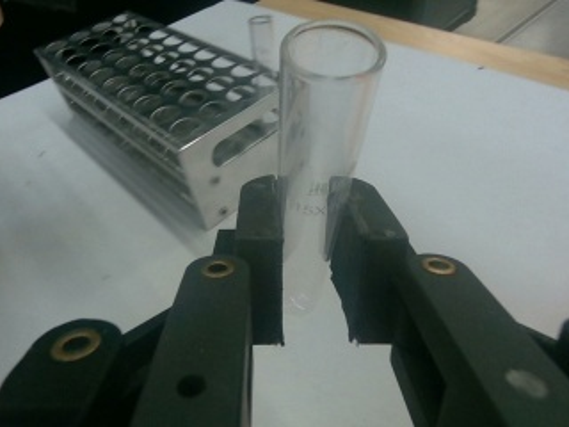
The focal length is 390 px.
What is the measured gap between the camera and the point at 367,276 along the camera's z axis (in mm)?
79

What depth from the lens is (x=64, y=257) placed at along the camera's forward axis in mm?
273

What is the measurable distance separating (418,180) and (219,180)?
149 mm

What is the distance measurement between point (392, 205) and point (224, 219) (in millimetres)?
121

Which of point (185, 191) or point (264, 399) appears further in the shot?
point (185, 191)

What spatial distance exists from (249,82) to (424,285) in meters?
0.232

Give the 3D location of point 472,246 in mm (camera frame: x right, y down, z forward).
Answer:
(120, 21, 249)

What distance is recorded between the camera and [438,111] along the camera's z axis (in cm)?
34.9

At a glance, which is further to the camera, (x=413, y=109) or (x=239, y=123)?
(x=413, y=109)

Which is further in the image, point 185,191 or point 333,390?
point 185,191

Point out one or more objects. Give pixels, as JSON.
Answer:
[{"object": "test tube", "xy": [326, 152]}]

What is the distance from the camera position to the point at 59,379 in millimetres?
55

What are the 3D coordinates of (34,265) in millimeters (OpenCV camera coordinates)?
(-178, 37, 269)

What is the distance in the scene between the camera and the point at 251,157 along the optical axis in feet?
0.896

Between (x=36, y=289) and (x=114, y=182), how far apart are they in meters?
0.105

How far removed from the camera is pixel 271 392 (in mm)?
199

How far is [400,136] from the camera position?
1.082 feet

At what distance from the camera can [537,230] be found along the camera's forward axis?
253 mm
